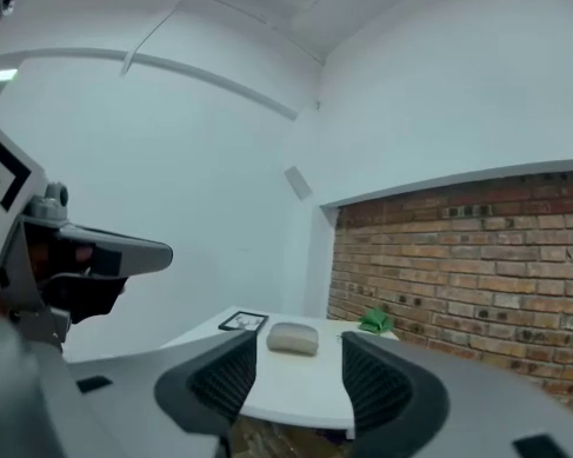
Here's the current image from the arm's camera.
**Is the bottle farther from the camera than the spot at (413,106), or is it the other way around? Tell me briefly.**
I can't see the bottle here.

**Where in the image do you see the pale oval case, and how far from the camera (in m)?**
(294,338), 0.48 metres

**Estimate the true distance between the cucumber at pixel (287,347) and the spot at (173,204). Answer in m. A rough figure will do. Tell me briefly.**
I can't see the cucumber here.

